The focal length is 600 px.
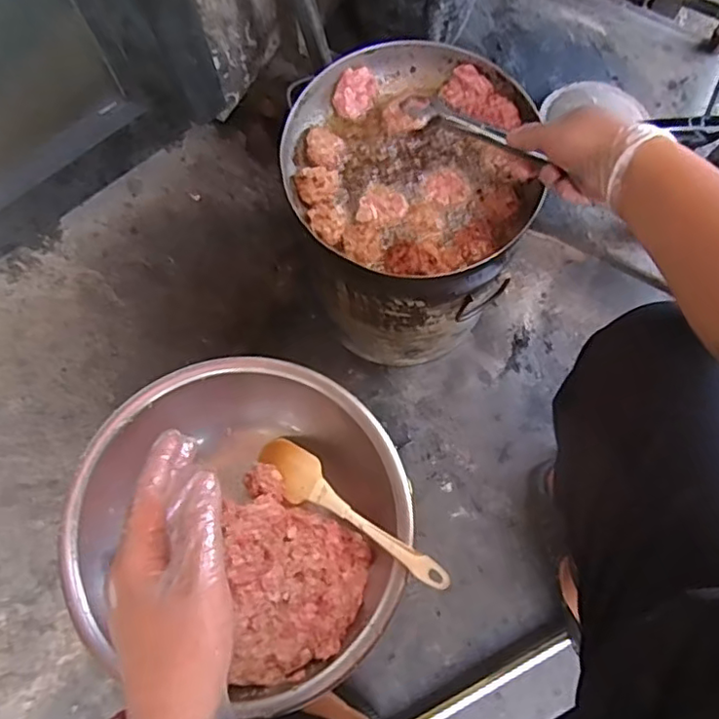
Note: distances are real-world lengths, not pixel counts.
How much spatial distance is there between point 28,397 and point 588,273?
2.913 ft

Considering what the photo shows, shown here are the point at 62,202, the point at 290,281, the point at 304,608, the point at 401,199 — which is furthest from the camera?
the point at 290,281

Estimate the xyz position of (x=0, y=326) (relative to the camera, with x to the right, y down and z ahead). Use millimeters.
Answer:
(-502, -46, 841)

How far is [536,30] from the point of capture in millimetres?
1008

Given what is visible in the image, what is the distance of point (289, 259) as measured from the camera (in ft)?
3.301

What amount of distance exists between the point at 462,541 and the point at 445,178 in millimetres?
514

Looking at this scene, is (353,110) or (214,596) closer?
(214,596)

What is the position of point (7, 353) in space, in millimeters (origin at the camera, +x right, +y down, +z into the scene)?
(-495, -9, 845)

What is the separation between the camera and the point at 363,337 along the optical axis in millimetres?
865

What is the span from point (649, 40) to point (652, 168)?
769 mm

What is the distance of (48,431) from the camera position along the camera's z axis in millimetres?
859

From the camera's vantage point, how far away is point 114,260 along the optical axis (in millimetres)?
912

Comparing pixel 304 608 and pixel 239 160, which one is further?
pixel 239 160

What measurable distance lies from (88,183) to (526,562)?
819 mm

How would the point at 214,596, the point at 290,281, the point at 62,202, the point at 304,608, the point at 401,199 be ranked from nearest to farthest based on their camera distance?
1. the point at 214,596
2. the point at 304,608
3. the point at 401,199
4. the point at 62,202
5. the point at 290,281

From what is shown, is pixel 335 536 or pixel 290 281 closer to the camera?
pixel 335 536

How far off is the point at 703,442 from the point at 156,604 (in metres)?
0.350

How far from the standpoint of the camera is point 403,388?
0.937 metres

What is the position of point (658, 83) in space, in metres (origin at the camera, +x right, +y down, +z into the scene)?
(0.492, -0.455, 0.990)

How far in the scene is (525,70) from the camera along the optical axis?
0.979 m

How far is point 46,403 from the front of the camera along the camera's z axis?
0.857m

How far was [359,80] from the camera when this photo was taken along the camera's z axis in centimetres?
69.0

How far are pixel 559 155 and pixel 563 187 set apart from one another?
39mm
